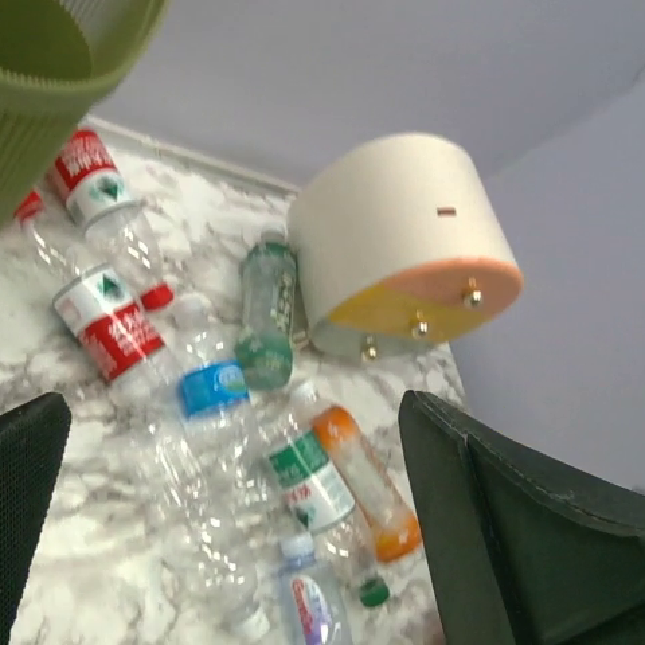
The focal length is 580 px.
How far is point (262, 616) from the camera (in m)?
0.50
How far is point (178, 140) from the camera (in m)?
0.75
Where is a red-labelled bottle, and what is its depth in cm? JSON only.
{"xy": [102, 207], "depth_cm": 56.2}
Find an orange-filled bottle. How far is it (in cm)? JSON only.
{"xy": [391, 518], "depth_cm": 62.9}
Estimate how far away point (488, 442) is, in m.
0.10
